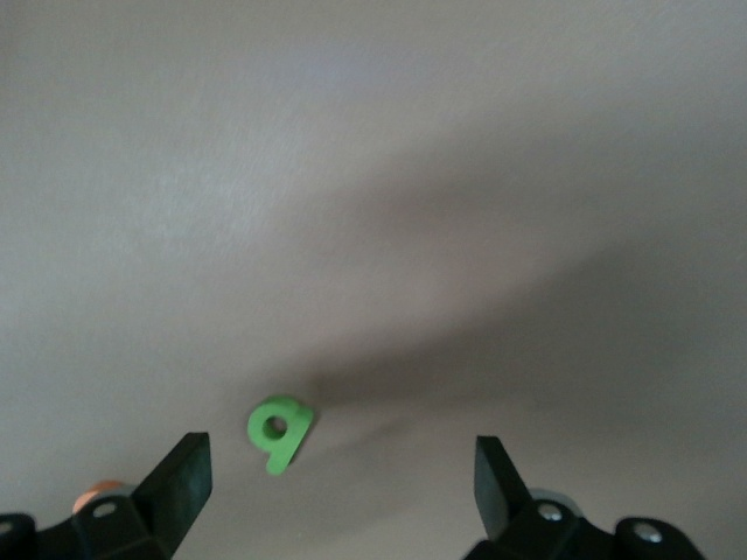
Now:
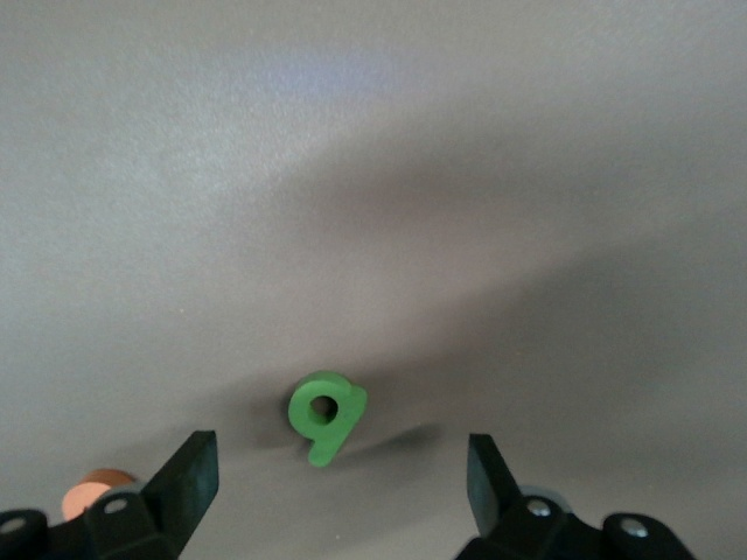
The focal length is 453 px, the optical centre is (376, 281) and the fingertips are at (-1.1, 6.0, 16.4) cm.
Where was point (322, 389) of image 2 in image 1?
[273, 410]
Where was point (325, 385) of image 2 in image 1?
[275, 407]
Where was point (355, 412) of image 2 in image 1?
[301, 429]
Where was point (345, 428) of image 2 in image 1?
[294, 443]
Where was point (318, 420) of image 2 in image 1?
[271, 436]
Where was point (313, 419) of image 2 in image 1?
[268, 435]
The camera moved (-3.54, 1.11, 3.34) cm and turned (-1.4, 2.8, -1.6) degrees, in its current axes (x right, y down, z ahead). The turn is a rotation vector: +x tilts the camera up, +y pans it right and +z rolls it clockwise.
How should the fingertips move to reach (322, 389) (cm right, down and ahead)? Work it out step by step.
Match in image 1: (273, 410)
Lens distortion: small
Corrected for the turn = (273, 410) rotated by (1.4, -2.8, 1.6) degrees = (247, 396)
Disparity in x = 247 - 322 = -75 px
Pixels from centre = 247 - 376 = -129 px
Depth = (focal length * move right - pixels from centre * move ahead) / disparity = (453 * (-3.54) - (-129) * 3.34) / (-75) = (-1603.62 - (-430.86)) / (-75) = -1172.76 / (-75) = 15.6 cm
Right of the camera = (x - centre x) * depth / focal length = (322 - 376) * 15.6 / 453 = -1.9 cm
Down from the camera = (y - centre y) * depth / focal length = (389 - 281) * 15.6 / 453 = 3.7 cm
From the fingertips = (right, down, depth) - fingertips = (-1.9, 3.7, 15.6) - (-1.1, 6.0, 16.4) = (-0.8, -2.3, -0.8) cm
Between the fingers? no
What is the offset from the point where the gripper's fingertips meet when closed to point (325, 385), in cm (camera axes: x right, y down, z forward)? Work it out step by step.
Match in image 1: (275, 407)
Lens distortion: small
Corrected for the turn = (275, 407) rotated by (1.4, -2.8, 1.6) degrees = (249, 393)
Disparity in x = 249 - 325 = -76 px
Pixels from centre = 249 - 376 = -127 px
Depth = (focal length * move right - pixels from centre * move ahead) / disparity = (453 * (-3.54) - (-127) * 3.34) / (-76) = (-1603.62 - (-424.18)) / (-76) = -1179.44 / (-76) = 15.5 cm
Right of the camera = (x - centre x) * depth / focal length = (325 - 376) * 15.5 / 453 = -1.7 cm
Down from the camera = (y - centre y) * depth / focal length = (385 - 281) * 15.5 / 453 = 3.6 cm
From the fingertips = (right, down, depth) - fingertips = (-1.7, 3.6, 15.5) - (-1.1, 6.0, 16.4) = (-0.6, -2.4, -0.9) cm
Between the fingers? no
